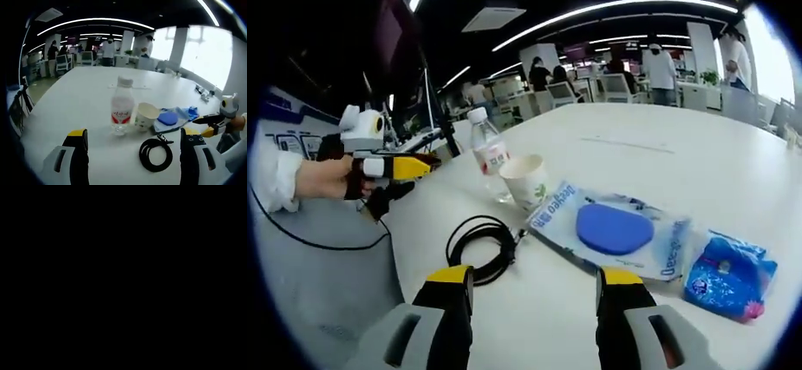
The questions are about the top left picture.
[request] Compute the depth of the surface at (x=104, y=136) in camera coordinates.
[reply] 0.217 m.
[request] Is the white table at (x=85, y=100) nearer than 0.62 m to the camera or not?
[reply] Yep.
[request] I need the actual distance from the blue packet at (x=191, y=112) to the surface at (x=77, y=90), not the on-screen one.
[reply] 0.683 m.
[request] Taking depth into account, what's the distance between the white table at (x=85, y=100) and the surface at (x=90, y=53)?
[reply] 2.342 m.
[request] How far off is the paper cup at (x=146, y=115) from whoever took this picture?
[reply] 0.217 m.
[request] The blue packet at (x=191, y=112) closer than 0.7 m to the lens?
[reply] Yep.
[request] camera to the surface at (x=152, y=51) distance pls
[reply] 3.877 m.
